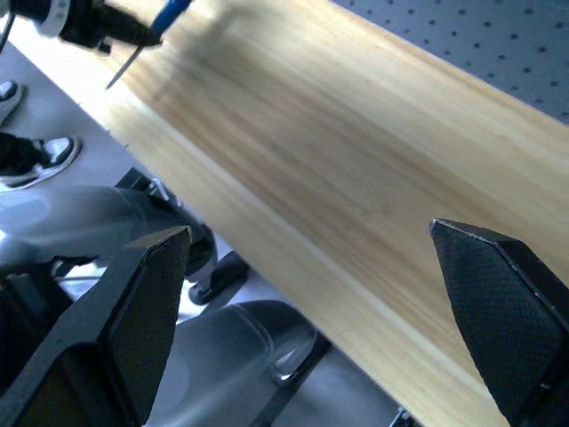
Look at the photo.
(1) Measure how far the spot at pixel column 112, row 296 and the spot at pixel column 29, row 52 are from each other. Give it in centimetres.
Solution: 58.9 cm
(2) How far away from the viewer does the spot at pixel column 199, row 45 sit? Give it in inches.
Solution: 17.2 in
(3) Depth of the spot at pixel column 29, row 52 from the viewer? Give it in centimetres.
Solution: 49.0 cm
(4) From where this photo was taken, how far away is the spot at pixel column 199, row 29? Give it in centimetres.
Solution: 44.6 cm
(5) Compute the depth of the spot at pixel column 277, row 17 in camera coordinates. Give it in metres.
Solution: 0.432 m
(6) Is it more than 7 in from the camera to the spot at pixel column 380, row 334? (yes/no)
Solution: Yes
